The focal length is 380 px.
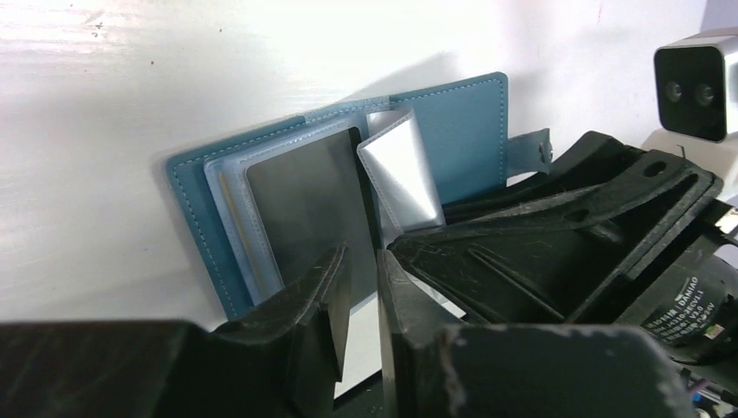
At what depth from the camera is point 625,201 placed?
0.480ft

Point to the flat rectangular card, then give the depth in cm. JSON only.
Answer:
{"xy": [305, 209], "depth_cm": 16.4}

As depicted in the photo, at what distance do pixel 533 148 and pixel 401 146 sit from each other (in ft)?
0.266

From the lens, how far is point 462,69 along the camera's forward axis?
217mm

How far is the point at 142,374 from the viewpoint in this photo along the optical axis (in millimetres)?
31

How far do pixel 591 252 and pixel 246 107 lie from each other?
15.4 centimetres

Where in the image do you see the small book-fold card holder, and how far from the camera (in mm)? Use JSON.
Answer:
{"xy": [452, 131], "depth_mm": 193}

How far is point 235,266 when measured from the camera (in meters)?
0.152

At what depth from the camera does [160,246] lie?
13.7 cm

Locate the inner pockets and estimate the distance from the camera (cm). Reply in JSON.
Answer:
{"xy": [228, 205], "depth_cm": 14.2}

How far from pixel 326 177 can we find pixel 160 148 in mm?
65

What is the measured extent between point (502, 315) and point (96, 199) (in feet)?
0.526

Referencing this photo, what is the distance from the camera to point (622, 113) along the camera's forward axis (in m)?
0.386

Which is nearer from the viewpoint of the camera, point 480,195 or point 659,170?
point 659,170

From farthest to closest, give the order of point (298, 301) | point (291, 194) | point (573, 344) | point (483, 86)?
point (483, 86)
point (291, 194)
point (298, 301)
point (573, 344)

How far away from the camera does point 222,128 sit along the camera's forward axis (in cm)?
14.1

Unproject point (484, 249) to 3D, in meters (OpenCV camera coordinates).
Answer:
(0.049, 0.016, 0.167)

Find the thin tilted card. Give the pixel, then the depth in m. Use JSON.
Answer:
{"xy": [400, 178], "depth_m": 0.167}

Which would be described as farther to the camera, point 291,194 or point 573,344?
point 291,194

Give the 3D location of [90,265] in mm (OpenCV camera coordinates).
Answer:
(-94, 17, 124)

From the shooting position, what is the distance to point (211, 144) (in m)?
0.140
